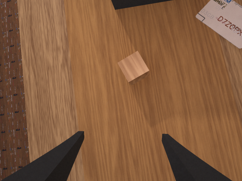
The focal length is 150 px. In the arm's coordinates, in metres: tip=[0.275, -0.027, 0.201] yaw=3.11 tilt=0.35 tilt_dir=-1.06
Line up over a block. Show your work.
Block: at (134, 68)
Spot straight below the gripper: (137, 121)
Gap right in the picture ≈ -0.003 m
Gap up in the picture ≈ 0.081 m
Picture right, in the arm's axes = (cos(yaw), sin(yaw)) = (cos(3.11), sin(3.11)) = (-1.000, 0.032)
Picture up, in the arm's axes = (-sin(yaw), cos(yaw)) = (-0.032, -1.000)
Move = gap right * picture right + gap up * picture up = -0.003 * (-1.000, 0.032) + 0.081 * (-0.032, -1.000) = (0.000, -0.081) m
New position = tip + move = (0.275, -0.027) + (0.000, -0.081) = (0.275, -0.108) m
Length of the move = sqrt(0.000^2 + (-0.081)^2) = 0.081 m
Lined up before the move (within 0.02 m)? 0.081 >= 0.02, so no
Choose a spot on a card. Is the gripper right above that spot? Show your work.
Card: at (223, 19)
Spot straight below the gripper: (137, 121)
Gap right in the picture ≈ 0.134 m
Gap up in the picture ≈ 0.164 m
Picture right, in the arm's axes = (cos(yaw), sin(yaw)) = (cos(3.11), sin(3.11)) = (-1.000, 0.032)
Picture up, in the arm's axes = (-sin(yaw), cos(yaw)) = (-0.032, -1.000)
Move = gap right * picture right + gap up * picture up = 0.134 * (-1.000, 0.032) + 0.164 * (-0.032, -1.000) = (-0.139, -0.160) m
New position = tip + move = (0.275, -0.027) + (-0.139, -0.160) = (0.136, -0.187) m
Length of the move = sqrt((-0.139)^2 + (-0.160)^2) = 0.212 m
Lined up (within 0.02 m)? 0.212 >= 0.02, so no
